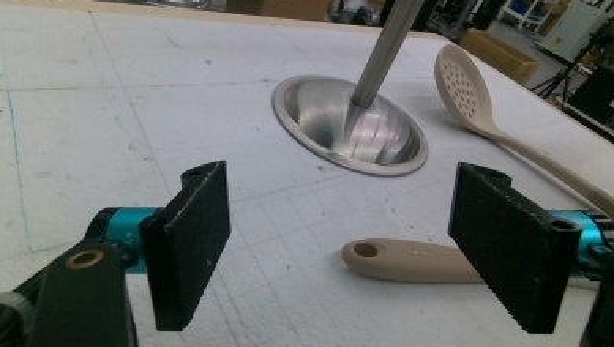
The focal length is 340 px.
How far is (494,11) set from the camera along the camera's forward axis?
349.6 cm

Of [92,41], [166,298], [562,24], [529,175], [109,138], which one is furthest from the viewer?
[562,24]

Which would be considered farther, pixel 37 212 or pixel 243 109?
pixel 243 109

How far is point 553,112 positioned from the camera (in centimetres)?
53.3

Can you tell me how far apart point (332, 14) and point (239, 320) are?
8.448 ft

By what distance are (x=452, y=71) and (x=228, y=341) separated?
0.36 m

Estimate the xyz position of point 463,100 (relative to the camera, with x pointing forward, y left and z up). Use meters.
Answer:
(0.387, -0.178, 0.084)

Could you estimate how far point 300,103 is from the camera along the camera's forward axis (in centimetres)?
30.2

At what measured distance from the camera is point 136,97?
0.809ft

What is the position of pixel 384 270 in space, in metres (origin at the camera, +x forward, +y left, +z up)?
(0.184, -0.041, -0.052)

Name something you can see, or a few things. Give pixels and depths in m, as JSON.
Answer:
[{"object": "perforated beige spoon", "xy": [464, 81], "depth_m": 0.401}, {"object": "steel utensil stand", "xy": [351, 128], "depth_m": 0.292}]

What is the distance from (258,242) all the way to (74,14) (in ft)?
0.92

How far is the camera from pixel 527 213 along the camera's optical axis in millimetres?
72

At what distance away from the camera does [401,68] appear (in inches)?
18.07

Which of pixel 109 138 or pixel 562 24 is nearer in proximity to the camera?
pixel 109 138

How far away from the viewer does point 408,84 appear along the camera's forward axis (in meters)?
0.42

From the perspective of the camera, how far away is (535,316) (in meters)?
0.07

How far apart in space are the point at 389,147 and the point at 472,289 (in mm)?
129
